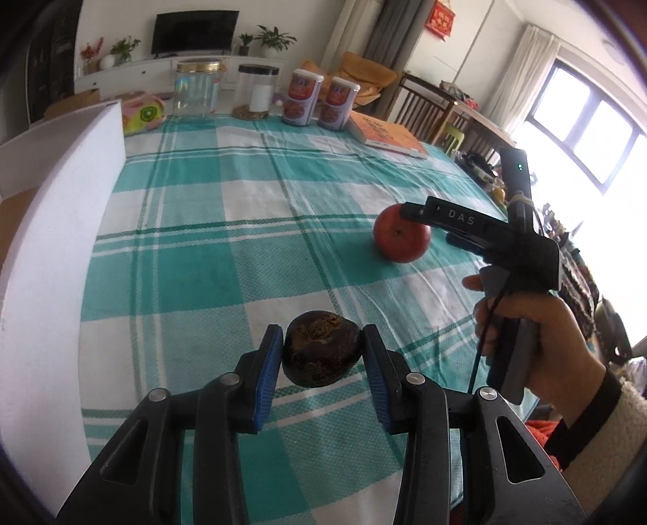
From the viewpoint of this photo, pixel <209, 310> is 18.5 centimeters away.
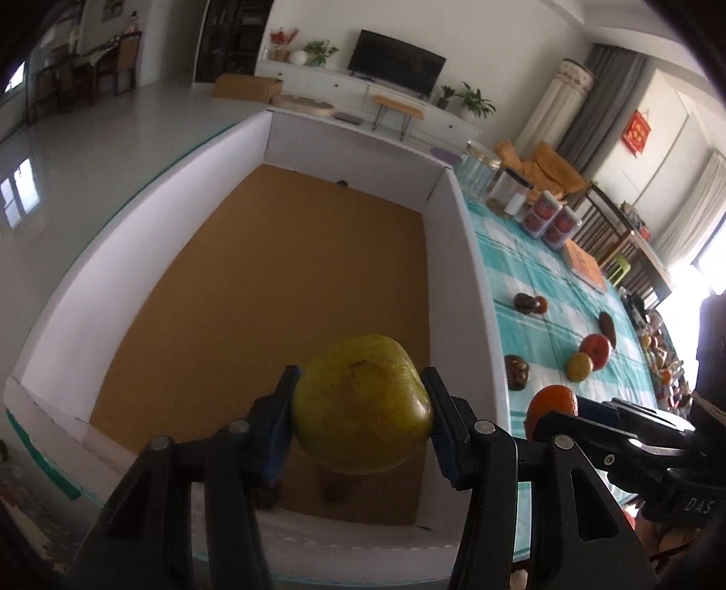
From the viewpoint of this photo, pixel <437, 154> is 225.6 centimeters away.
